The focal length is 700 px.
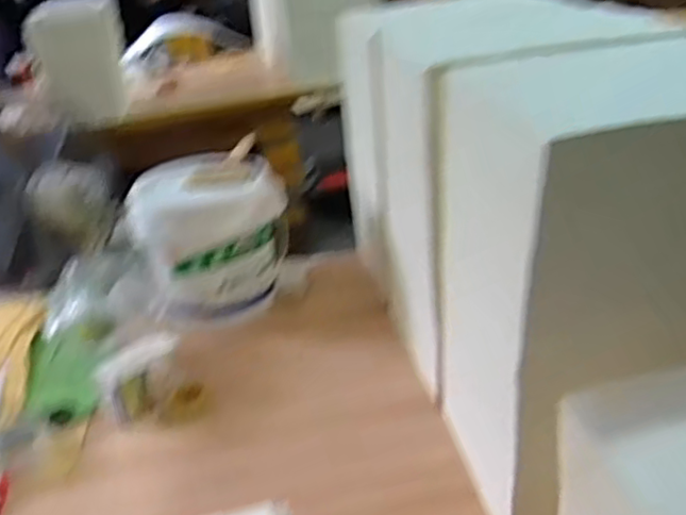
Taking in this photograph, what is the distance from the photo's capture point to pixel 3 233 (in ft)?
4.924

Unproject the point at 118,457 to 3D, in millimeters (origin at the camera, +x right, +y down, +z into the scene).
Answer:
(-315, 280, 978)

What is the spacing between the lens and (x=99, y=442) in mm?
1006

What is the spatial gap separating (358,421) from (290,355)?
0.183 metres

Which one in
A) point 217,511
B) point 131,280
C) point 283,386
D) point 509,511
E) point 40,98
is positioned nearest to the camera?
point 509,511

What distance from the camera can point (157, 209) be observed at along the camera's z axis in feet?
3.825

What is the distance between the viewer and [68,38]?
2395 mm

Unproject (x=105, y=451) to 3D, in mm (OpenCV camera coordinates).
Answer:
(-337, 276, 991)

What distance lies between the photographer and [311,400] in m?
0.995

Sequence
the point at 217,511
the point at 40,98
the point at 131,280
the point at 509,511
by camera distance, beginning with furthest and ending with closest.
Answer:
the point at 40,98
the point at 131,280
the point at 217,511
the point at 509,511

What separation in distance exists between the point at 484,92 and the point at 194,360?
0.620 metres

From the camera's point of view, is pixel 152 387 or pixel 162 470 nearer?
pixel 162 470

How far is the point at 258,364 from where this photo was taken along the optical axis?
3.516 feet

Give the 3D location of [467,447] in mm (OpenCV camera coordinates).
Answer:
(158, 241, 886)

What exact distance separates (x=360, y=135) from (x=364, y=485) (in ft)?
2.314

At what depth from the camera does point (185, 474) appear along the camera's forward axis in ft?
3.102

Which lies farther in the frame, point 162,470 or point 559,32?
point 559,32

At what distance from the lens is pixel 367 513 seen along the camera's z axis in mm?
868

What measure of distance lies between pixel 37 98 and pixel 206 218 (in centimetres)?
155.2

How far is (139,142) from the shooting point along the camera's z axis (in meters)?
2.459

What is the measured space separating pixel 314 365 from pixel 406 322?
0.559ft

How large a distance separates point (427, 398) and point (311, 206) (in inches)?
62.04

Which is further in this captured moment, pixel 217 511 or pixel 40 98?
pixel 40 98
